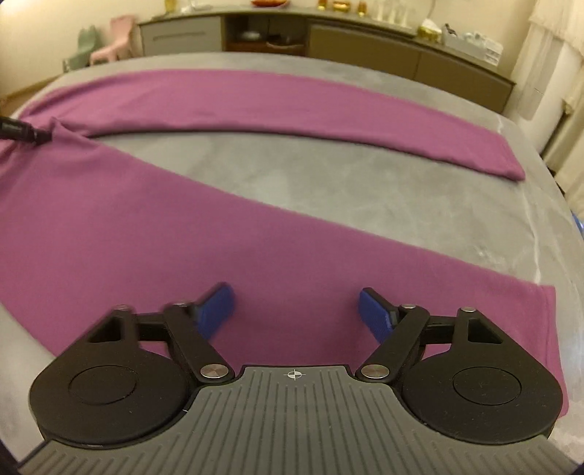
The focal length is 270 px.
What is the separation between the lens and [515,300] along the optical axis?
0.160m

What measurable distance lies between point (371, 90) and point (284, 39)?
4.147 feet

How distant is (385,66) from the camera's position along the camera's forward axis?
1.101 meters

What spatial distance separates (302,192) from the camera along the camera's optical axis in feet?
0.687

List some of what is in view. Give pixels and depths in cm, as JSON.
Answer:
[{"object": "grey-covered bed", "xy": [365, 190], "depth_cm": 21.4}]

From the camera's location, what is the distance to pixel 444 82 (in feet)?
3.541

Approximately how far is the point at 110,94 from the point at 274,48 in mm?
1141

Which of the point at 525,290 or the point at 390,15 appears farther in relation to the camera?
the point at 390,15

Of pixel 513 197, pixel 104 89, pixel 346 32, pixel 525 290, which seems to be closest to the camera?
pixel 525 290

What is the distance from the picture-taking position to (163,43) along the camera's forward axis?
1.152 metres

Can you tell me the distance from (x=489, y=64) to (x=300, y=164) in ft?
5.512

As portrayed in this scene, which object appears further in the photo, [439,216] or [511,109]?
[511,109]

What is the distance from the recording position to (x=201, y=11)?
42.27 inches

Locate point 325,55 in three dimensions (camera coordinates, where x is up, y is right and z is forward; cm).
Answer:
(88.4, 14.1, 112.4)

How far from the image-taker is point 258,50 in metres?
1.198

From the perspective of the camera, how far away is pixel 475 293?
163 millimetres

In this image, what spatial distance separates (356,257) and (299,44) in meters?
1.502

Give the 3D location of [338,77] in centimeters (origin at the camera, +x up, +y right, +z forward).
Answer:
(24.4, 6.3, 36.7)
